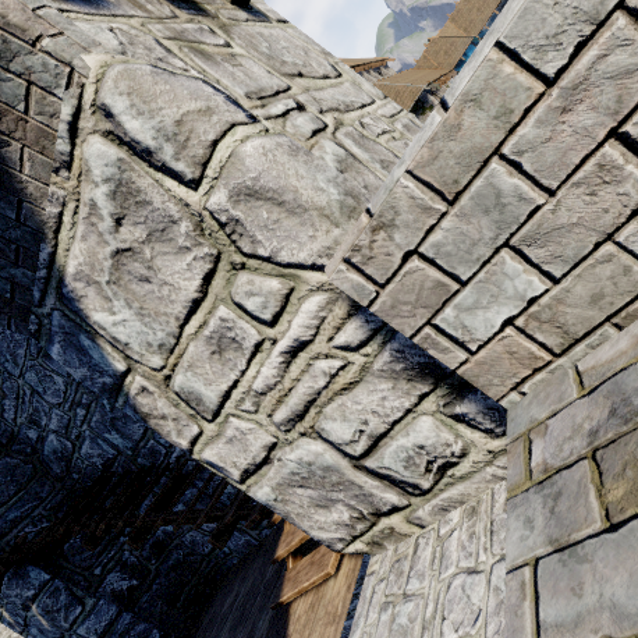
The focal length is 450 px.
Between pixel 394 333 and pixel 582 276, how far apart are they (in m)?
0.90

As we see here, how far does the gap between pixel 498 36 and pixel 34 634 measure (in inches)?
414

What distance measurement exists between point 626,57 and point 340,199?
1.18 meters

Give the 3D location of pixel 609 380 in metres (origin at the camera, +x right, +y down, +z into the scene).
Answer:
(1.01, 0.21, 1.47)

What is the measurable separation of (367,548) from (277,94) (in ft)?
10.8

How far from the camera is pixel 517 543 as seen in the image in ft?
4.63

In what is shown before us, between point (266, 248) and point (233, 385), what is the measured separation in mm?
1022

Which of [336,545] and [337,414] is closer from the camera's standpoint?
[337,414]

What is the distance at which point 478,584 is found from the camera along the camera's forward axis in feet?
7.10

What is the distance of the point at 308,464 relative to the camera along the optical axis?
2.99 metres

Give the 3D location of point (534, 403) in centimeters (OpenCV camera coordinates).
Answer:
(90, 35, 179)

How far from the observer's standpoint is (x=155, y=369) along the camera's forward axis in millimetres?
3021

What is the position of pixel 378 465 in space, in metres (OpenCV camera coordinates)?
(0.37, 0.90, 2.76)

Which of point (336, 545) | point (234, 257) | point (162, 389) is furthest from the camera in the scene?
point (336, 545)

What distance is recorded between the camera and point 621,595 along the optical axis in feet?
3.31

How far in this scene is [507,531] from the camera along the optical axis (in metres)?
1.49

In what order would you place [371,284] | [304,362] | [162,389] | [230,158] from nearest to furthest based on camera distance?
[371,284]
[230,158]
[304,362]
[162,389]

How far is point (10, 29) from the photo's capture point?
2.00 meters

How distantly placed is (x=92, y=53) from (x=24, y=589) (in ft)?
25.8

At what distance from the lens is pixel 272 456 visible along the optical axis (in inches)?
121

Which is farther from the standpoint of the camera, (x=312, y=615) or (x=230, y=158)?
(x=312, y=615)

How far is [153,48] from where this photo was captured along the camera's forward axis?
2.57m

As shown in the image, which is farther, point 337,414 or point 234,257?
point 337,414
